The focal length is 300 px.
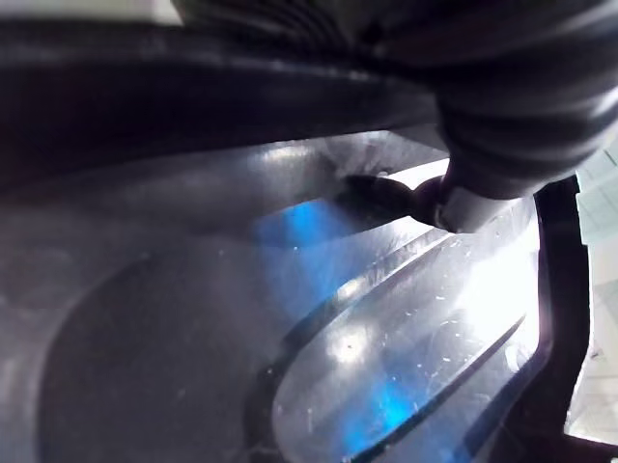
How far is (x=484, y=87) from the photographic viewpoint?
4.4 centimetres

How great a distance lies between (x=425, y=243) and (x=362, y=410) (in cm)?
6.5

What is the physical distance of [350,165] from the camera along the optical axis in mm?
98

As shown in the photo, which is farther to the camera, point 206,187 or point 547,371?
point 547,371

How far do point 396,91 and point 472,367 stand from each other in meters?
0.125

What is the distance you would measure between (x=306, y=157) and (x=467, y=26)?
2.16 inches

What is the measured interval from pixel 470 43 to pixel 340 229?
63 millimetres

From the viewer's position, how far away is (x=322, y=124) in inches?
3.19

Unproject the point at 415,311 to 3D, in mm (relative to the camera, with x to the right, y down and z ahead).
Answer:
(37, 23, 113)

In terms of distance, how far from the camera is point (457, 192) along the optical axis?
70mm

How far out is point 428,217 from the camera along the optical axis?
0.093 m

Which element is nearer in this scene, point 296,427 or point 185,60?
point 185,60

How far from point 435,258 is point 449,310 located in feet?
0.071

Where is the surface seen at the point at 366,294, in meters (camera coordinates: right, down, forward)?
(0.017, 0.016, 0.104)

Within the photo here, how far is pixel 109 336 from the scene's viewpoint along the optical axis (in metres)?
0.068

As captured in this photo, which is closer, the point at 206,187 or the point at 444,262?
the point at 206,187

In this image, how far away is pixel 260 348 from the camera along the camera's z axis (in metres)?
0.083

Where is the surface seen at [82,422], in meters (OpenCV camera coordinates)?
(-0.051, 0.038, 0.066)

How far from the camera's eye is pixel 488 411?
155 mm

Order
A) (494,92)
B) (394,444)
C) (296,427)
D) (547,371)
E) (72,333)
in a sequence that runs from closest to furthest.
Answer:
(494,92) < (72,333) < (296,427) < (394,444) < (547,371)

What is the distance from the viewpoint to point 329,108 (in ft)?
0.245

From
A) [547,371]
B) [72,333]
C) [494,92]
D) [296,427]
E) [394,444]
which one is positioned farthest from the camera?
[547,371]

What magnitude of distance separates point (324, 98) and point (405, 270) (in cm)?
6.8
